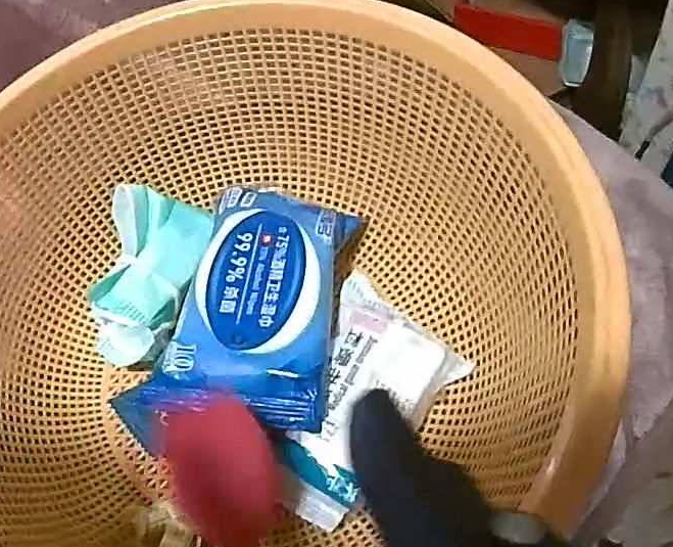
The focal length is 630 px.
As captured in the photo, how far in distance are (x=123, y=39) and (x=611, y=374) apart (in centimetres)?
23.8

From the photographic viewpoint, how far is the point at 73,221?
285 millimetres

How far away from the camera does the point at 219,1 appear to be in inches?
10.17

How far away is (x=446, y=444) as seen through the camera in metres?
0.25

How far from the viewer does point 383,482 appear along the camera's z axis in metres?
0.10

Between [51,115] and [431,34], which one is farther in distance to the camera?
[51,115]

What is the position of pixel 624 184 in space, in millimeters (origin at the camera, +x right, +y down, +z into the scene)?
(185, -52, 366)

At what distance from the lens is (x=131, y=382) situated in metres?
0.29

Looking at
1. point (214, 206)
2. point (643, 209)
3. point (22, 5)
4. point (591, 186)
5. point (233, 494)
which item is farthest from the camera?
point (22, 5)

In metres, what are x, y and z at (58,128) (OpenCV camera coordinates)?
(-0.127, -0.068, 0.266)

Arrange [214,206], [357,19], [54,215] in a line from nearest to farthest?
[357,19], [54,215], [214,206]

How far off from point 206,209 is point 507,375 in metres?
0.17

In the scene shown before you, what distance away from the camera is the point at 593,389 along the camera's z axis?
0.16 meters

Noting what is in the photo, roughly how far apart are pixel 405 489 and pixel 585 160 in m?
0.14

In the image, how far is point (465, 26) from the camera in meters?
1.03

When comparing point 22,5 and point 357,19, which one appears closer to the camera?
point 357,19

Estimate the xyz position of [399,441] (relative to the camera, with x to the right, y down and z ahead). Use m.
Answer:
(0.012, 0.029, 0.107)

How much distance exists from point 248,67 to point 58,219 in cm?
11.6

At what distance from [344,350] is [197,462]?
75mm

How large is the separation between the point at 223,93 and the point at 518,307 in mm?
164

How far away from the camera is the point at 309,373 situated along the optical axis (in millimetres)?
249

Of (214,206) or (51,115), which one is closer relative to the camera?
(51,115)

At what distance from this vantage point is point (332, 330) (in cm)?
26.0
